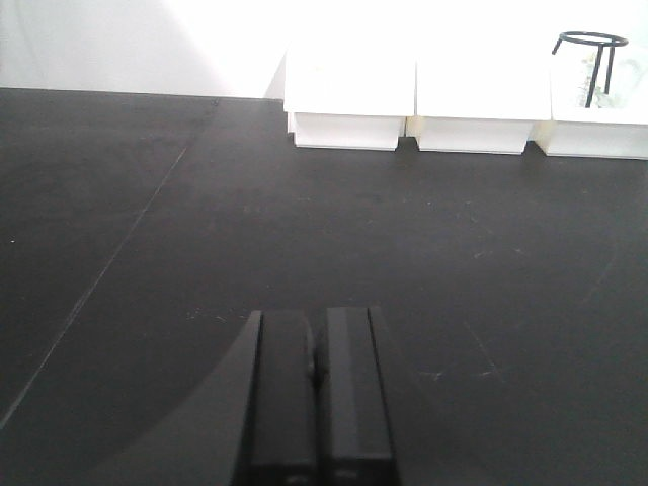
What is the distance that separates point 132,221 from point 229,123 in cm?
28.4

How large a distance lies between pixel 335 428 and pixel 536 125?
0.65 metres

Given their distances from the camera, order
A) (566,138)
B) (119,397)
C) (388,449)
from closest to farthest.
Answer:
(388,449) → (119,397) → (566,138)

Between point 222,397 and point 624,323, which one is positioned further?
point 624,323

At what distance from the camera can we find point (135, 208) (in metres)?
0.48

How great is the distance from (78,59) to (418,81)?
1.784 feet

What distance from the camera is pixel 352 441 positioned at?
0.07m

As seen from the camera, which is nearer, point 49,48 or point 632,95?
point 632,95

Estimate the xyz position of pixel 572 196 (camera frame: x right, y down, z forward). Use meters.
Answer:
(0.273, -0.025, 0.533)

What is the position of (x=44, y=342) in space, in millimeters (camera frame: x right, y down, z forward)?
(-175, 79, 326)

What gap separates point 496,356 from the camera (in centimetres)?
33.0

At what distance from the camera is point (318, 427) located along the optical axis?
0.261 ft

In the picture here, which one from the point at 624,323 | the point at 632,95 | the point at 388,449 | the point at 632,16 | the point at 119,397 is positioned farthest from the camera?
the point at 632,16

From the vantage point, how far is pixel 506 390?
0.31 meters

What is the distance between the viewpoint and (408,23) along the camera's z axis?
0.75m

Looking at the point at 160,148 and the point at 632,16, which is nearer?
the point at 160,148

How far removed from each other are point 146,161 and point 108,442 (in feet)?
1.24

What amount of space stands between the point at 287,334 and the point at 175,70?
77.7cm

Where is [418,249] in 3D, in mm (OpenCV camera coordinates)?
(91, 25, 436)

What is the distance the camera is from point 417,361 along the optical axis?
12.76 inches

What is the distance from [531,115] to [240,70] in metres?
0.44

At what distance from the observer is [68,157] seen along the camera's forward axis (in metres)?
0.58

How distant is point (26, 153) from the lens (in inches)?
23.29
